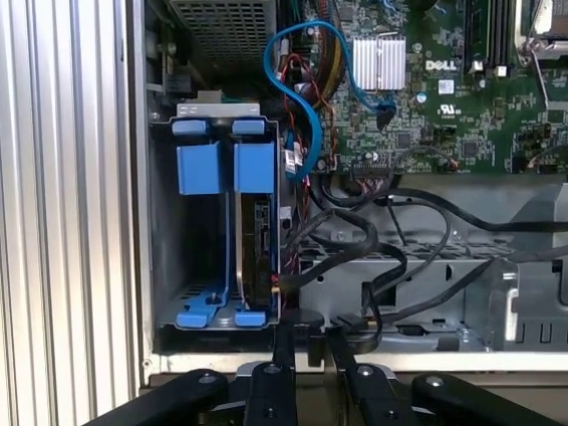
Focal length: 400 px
dist the point at (250, 341) to the disk at (258, 240): 5.4 centimetres
depth at the point at (67, 86): 36.1 centimetres
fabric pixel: can't see any fabric
